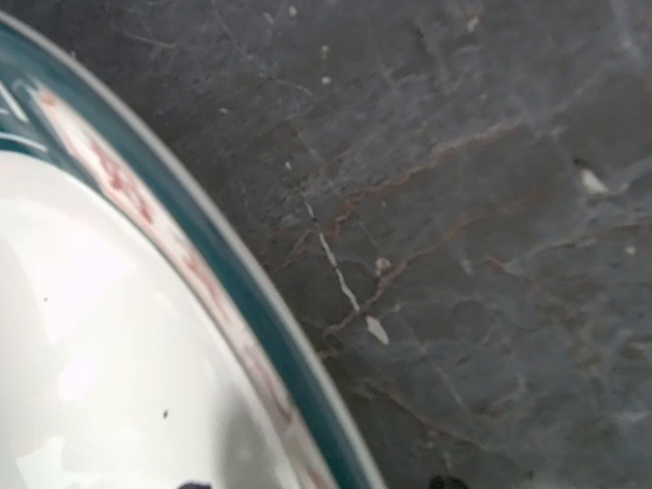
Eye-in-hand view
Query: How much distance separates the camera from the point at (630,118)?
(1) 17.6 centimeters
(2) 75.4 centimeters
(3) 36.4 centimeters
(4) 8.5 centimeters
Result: 4
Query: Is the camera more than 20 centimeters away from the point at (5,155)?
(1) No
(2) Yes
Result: 1
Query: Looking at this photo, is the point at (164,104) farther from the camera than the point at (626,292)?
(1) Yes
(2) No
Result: 1
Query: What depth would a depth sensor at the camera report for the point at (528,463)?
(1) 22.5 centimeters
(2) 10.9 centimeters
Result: 2
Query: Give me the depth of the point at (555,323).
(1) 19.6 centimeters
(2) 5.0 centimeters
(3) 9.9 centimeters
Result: 3
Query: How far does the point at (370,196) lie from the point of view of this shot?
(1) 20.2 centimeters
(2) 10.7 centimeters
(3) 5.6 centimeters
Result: 2
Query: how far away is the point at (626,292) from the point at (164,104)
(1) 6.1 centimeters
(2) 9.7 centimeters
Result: 2
